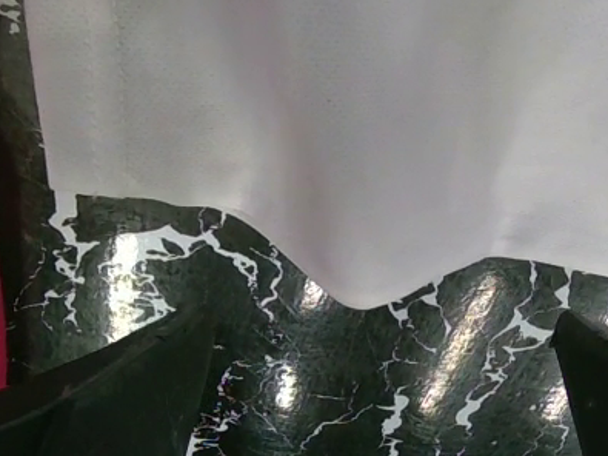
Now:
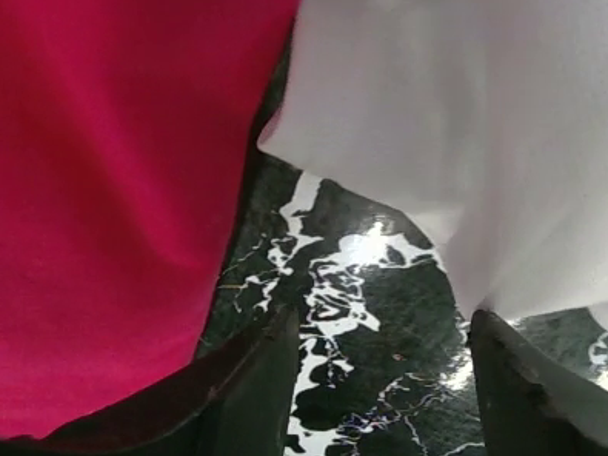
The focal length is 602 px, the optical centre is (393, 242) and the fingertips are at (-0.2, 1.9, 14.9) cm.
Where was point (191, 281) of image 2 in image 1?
out of view
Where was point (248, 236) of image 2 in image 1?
[30, 251]
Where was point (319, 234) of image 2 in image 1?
[94, 239]
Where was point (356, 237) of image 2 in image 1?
[128, 236]
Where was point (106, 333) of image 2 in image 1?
out of view
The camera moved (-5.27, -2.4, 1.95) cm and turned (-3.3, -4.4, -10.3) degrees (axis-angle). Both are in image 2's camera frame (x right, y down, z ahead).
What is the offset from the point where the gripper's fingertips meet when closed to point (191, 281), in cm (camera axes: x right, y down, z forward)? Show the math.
In image 1: out of view, so can't triangulate
Depth by eye ~ 13.7 cm
Right of the camera = (x - centre x) * depth / focal length = (191 - 393) * 13.7 / 602 = -4.6 cm
Down from the camera = (y - centre y) * depth / focal length = (281 - 242) * 13.7 / 602 = 0.9 cm
From the fingertips = (right, down, depth) - fingertips = (-4.6, 0.9, 13.7) - (-0.2, 1.9, 14.9) = (-4.4, -1.0, -1.2) cm
Between the fingers? maybe
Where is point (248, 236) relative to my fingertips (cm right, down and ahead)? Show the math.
In image 1: (30, 251)
Lens distortion: small
Corrected for the turn = (30, 251) rotated by (3.3, 4.4, 10.3) degrees = (96, 158)
Shift in x = 96 - 248 = -152 px
Pixels from centre = 96 - 393 = -297 px
Depth = (focal length * move right - pixels from centre * move ahead) / shift = (602 * (-5.27) - (-297) * 1.95) / (-152) = (-3172.54 - (-579.15)) / (-152) = -2593.39 / (-152) = 17.1 cm
Right of the camera = (x - centre x) * depth / focal length = (248 - 393) * 17.1 / 602 = -4.1 cm
Down from the camera = (y - centre y) * depth / focal length = (236 - 242) * 17.1 / 602 = -0.2 cm
From the fingertips = (right, down, depth) - fingertips = (-4.1, -0.2, 17.1) - (-0.2, 1.9, 14.9) = (-3.9, -2.1, 2.2) cm
Between the fingers? no
